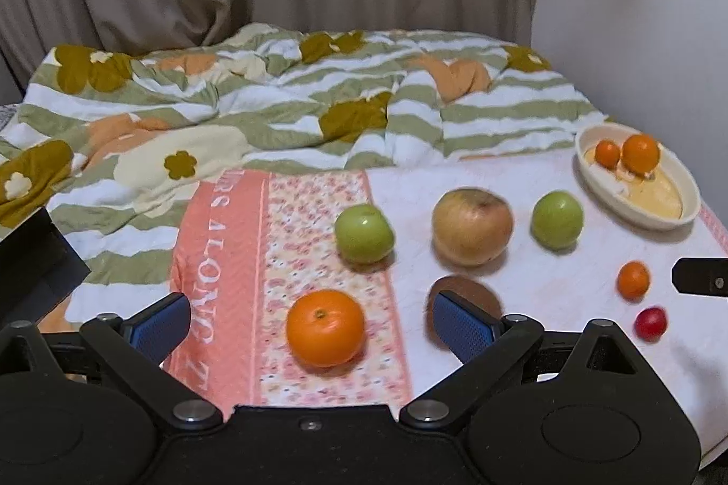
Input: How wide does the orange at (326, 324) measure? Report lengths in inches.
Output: 2.2 in, roughly.
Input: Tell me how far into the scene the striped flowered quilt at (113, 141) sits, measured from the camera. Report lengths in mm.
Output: I'd say 822 mm.
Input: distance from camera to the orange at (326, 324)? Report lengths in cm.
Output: 26.3 cm from the camera.
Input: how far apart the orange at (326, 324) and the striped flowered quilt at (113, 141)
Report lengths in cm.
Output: Approximately 76.1 cm.
